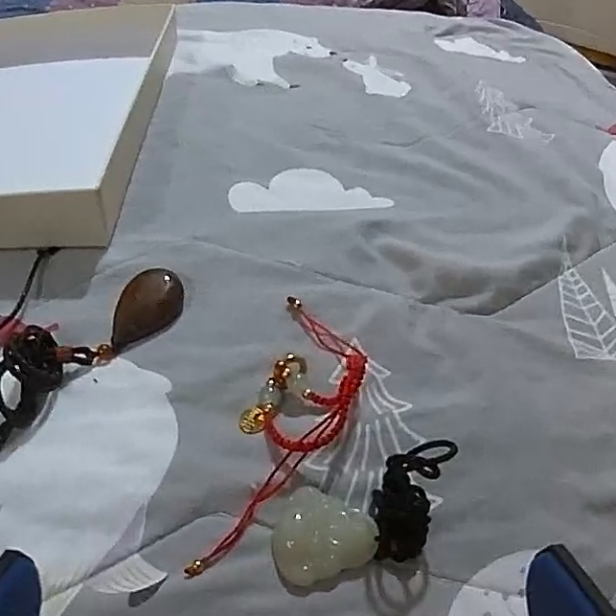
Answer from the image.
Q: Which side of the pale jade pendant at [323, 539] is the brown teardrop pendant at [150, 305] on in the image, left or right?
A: left
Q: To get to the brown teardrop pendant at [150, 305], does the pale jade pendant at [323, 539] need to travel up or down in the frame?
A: up
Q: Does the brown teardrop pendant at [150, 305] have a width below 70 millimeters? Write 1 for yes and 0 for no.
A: 1
